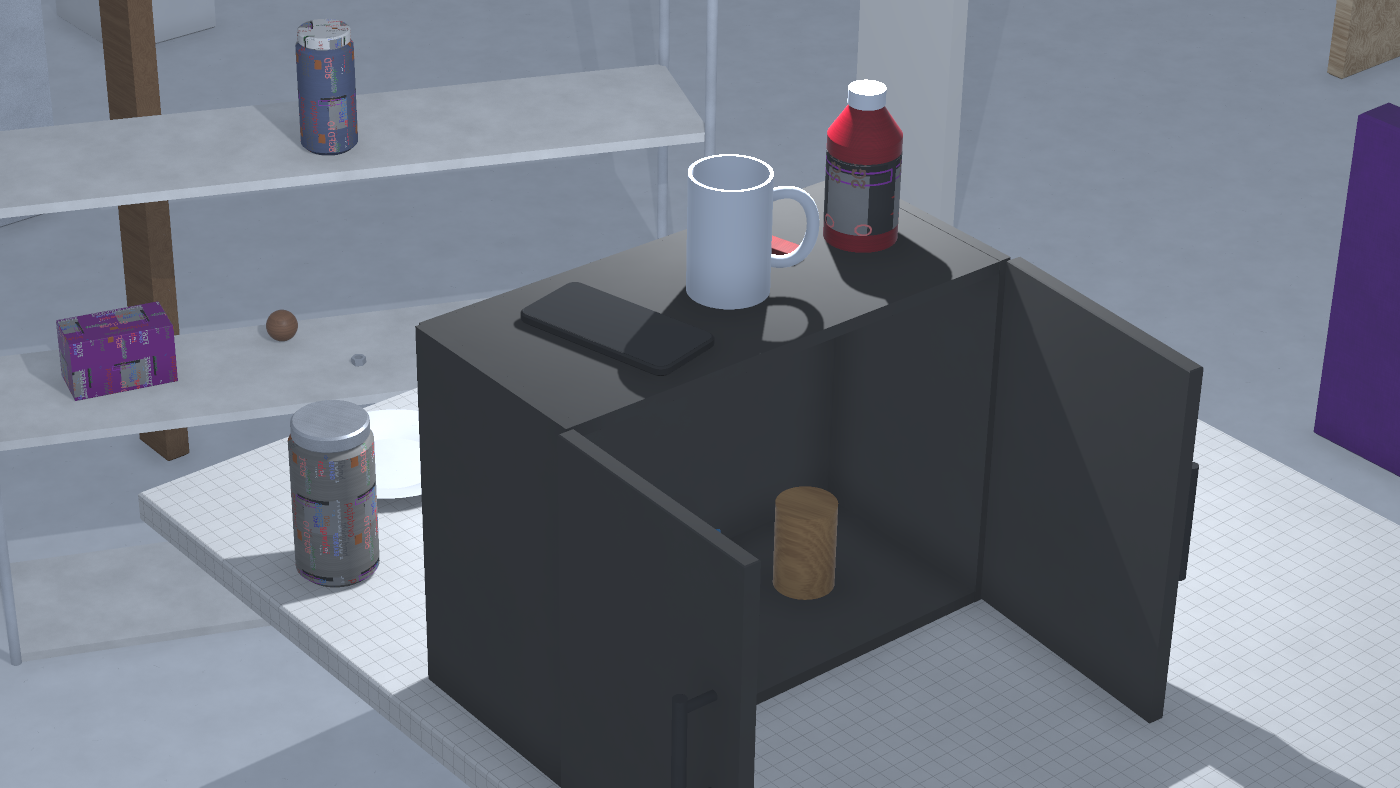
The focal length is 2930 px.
**The bottle near (863,173) — depth? No need to be exact.**
approx. 2.3 meters

**Distance to the point at (120,185) exceeds distance to the cylinder near (805,542) by how much? No need to be exact.**
approx. 0.9 meters

**Straight-line distance, the bottle near (863,173) to the jar near (333,493)? No need to be exact.**
approx. 0.5 meters

**Distance from camera to the point at (842,454): does it exceed 1.3 meters?**
yes

